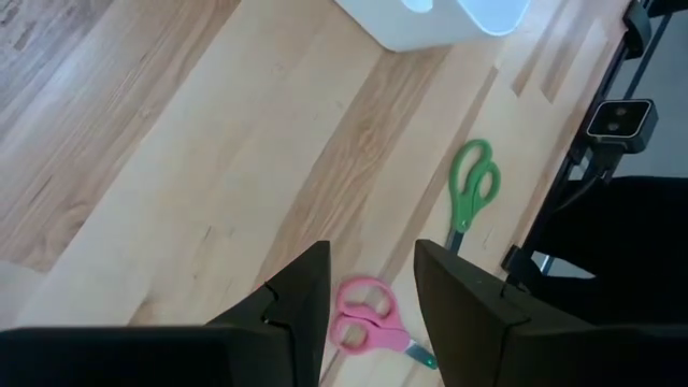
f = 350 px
Compared with the fingertips, the pink scissors at (388, 337) sit off to the side by 0.023m to the right.
In the photo, the white bin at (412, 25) is found to the right of the gripper.
To line the gripper up with the green scissors at (469, 202), it needs to move 0.093m to the right.
The along-axis distance from the fingertips to the pink scissors at (388, 337) works out to 0.121m.
